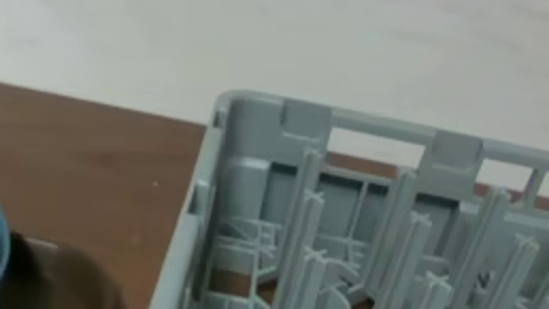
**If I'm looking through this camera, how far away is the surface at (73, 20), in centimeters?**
about 60.1 cm

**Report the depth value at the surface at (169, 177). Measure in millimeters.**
about 521 mm

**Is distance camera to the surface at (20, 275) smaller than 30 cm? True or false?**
false

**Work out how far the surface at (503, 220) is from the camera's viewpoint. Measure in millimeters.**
about 441 mm

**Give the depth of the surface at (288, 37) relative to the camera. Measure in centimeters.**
about 59.6 cm

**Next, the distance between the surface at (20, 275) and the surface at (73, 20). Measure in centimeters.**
about 29.6 cm

